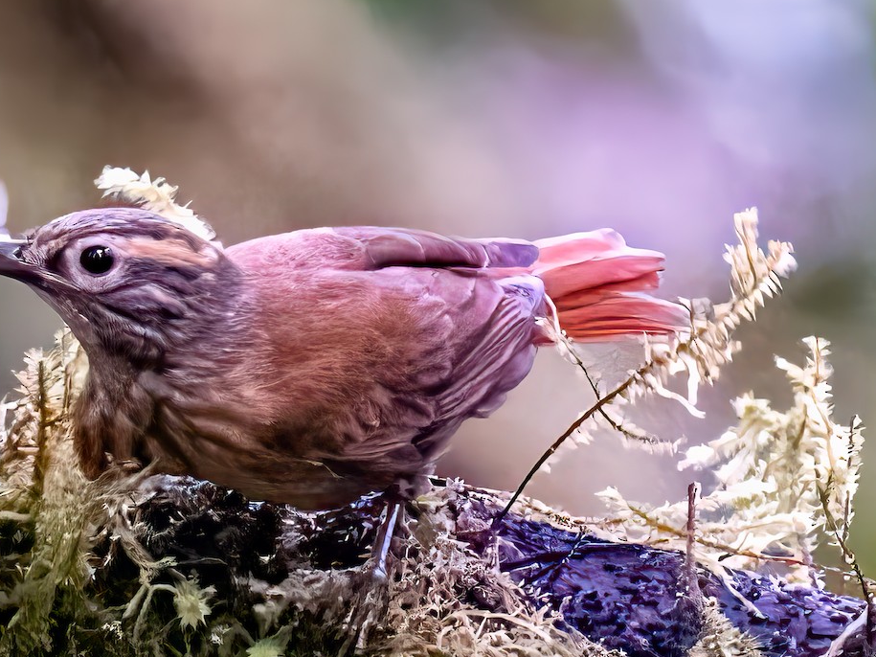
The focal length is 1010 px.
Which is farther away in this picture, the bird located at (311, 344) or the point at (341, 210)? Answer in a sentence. It would be the point at (341, 210).
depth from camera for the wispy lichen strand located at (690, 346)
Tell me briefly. Depth: 23.4cm.
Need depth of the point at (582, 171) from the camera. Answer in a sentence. That's 34.0cm.
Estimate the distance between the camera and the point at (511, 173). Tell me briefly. Somewhere near 33.8cm.
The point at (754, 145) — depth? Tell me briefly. Approximately 34.6cm.
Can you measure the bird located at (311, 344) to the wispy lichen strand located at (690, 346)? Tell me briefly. ~8.8cm
